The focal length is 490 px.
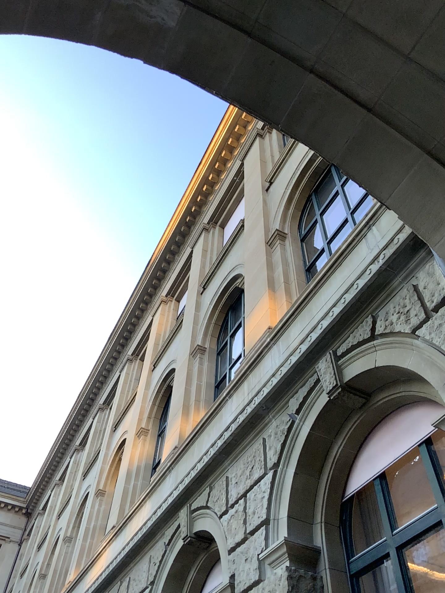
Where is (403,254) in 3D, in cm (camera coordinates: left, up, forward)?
(-163, 32, 442)

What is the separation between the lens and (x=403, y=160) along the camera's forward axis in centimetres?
277

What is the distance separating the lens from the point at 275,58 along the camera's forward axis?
2.80 metres

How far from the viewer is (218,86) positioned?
2.84 metres

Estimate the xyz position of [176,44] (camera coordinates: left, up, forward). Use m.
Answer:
(0.24, 1.29, 2.59)

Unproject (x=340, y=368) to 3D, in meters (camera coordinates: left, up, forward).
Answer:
(-1.16, -0.76, 4.82)

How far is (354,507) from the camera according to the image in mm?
4793

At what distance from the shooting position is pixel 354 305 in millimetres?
4941

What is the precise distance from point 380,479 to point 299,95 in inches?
136

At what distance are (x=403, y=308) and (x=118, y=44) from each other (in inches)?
121

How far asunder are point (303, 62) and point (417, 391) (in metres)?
2.86

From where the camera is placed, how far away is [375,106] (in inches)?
110

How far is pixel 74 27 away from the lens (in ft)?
7.38

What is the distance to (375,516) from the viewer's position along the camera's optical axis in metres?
4.39

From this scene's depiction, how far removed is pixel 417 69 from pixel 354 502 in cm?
392

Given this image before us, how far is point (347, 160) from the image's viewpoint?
294cm

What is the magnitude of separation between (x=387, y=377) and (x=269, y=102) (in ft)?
8.88
